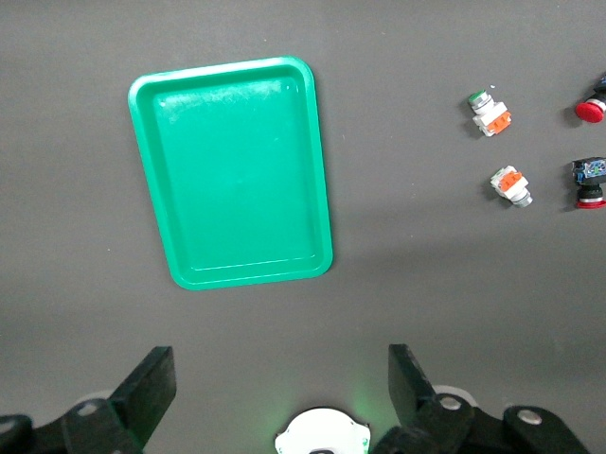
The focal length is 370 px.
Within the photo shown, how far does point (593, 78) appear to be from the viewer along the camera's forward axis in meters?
0.533

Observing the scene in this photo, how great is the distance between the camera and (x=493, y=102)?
52.7 cm

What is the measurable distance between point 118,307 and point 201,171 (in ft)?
0.956

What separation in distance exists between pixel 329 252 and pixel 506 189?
11.23 inches

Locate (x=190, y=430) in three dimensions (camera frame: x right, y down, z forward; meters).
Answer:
(-0.229, 0.399, 0.725)

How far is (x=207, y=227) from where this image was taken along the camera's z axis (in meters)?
0.597

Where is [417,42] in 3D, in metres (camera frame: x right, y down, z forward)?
(0.158, -0.269, 0.518)

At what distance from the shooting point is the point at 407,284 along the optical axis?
631mm

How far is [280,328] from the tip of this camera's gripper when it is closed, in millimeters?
505

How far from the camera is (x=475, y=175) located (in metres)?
0.576

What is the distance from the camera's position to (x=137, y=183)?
57.6 cm

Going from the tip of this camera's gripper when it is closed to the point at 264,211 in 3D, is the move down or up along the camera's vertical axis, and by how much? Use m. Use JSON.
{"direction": "up", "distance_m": 0.094}

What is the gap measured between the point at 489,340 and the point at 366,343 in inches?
8.79

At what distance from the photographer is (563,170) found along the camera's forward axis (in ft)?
1.882

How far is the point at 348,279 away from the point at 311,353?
16.2cm

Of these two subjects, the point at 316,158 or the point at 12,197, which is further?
the point at 12,197

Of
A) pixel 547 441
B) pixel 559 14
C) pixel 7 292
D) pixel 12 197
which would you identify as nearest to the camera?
pixel 547 441

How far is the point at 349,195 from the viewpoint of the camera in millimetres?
583

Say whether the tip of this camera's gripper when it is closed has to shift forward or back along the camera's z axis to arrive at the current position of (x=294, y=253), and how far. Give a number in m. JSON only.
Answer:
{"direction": "forward", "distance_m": 0.446}

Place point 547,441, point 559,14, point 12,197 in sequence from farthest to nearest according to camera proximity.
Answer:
1. point 12,197
2. point 559,14
3. point 547,441

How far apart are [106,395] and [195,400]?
6.68 inches

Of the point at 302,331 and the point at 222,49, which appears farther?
the point at 302,331

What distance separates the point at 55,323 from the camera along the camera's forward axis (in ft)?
2.135

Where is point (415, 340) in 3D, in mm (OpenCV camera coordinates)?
(198, 198, 664)

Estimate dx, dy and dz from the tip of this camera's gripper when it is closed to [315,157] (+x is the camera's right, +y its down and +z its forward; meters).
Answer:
(0.025, -0.170, 0.374)

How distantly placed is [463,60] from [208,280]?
51.4 centimetres
